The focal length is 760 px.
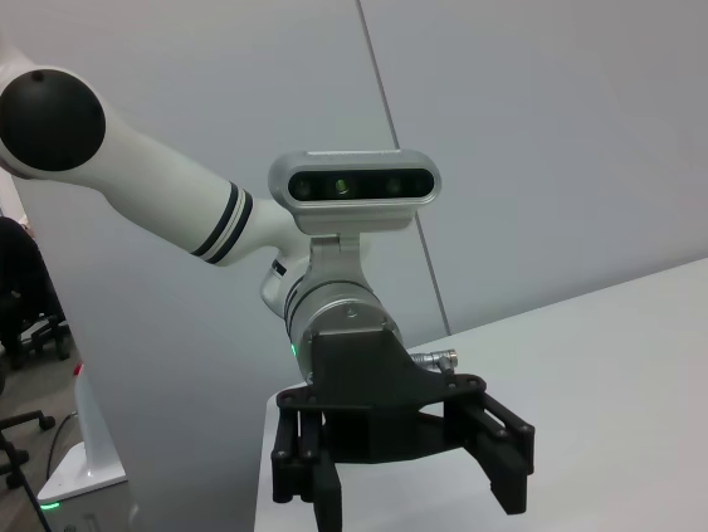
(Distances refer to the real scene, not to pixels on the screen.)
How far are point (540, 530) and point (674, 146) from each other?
21.80 inches

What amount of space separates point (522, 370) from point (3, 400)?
3337 millimetres

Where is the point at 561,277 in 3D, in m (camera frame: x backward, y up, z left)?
(-0.883, -0.013, -0.241)

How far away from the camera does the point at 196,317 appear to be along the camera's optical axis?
0.844 m

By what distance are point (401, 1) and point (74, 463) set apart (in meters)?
1.661

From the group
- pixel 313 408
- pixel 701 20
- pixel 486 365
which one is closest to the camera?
pixel 313 408

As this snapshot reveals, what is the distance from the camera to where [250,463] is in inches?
34.81

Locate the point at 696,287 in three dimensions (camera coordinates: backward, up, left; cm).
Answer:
(-79.1, -2.2, -35.4)

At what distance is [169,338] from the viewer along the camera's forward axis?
0.847m

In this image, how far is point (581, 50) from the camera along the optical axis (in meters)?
0.830

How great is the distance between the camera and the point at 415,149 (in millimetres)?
837

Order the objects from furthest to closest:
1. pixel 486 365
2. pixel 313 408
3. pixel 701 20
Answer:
1. pixel 701 20
2. pixel 486 365
3. pixel 313 408

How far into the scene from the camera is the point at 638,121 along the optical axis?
2.792 ft

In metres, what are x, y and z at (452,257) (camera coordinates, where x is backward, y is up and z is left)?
(-0.867, 0.010, -0.112)

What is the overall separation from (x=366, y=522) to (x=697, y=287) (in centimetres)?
46.3

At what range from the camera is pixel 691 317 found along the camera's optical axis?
713 mm

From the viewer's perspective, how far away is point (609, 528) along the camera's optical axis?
0.445 m

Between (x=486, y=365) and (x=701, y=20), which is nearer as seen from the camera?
(x=486, y=365)

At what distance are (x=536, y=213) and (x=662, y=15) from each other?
0.250 metres

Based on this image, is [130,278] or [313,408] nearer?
[313,408]

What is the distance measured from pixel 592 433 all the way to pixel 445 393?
0.243m

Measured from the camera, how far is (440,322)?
2.894ft

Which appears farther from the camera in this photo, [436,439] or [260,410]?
[260,410]
